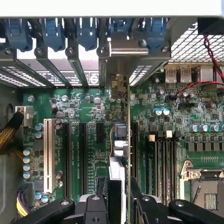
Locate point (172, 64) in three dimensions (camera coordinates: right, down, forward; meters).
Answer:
(0.067, -0.053, 0.205)

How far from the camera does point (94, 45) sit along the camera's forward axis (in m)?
0.113

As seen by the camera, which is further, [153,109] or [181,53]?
[153,109]

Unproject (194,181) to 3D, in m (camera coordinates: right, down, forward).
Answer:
(0.102, 0.086, 0.230)

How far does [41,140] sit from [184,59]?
0.186 metres

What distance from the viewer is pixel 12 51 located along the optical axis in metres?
0.116

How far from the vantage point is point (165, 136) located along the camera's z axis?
0.219 m

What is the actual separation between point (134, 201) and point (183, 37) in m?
0.120

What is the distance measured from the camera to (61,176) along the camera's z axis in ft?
0.729

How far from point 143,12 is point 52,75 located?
0.372ft

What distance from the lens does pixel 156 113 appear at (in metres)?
0.225

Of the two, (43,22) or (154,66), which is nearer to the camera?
(43,22)

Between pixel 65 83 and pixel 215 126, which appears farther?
pixel 215 126

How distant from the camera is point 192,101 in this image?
9.32 inches

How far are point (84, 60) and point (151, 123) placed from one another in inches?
5.37

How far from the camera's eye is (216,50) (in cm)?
16.6

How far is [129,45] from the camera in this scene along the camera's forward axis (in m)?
0.110

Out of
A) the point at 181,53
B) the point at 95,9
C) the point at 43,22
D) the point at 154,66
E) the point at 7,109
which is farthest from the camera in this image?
the point at 7,109

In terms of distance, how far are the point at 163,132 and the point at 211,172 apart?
3.19 inches

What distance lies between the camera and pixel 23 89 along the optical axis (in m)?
0.223

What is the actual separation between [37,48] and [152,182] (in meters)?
0.195

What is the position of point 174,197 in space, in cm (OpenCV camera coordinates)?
(7.7, 10.5, 22.7)

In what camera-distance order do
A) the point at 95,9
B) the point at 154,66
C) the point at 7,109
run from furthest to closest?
the point at 7,109
the point at 154,66
the point at 95,9
